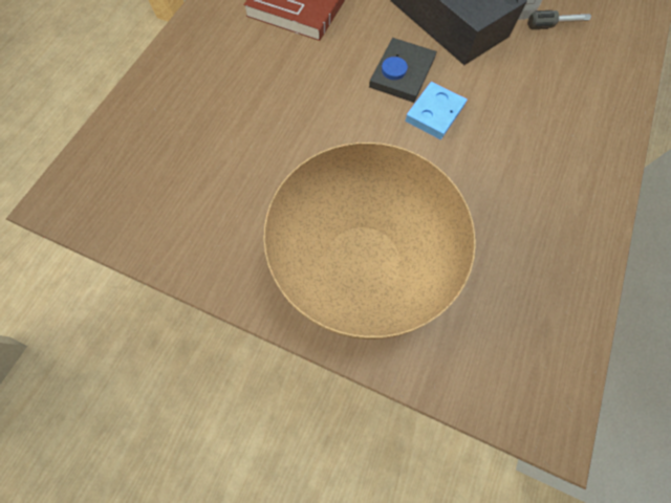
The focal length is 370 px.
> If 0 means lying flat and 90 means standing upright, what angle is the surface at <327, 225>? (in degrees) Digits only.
35
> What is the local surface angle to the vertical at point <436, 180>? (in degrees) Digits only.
4
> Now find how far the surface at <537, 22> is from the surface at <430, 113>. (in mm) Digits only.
242
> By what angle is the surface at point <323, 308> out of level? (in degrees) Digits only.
47
